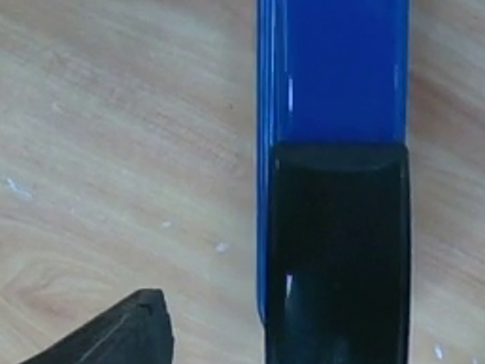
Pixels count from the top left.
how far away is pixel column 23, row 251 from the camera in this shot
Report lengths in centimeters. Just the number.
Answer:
21.4
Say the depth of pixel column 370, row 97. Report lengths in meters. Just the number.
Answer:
0.145
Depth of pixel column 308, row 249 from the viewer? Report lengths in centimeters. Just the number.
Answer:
14.3
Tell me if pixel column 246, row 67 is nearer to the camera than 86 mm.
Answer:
No
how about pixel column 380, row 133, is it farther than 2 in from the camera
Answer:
Yes
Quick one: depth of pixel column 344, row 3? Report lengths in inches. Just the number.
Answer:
5.6
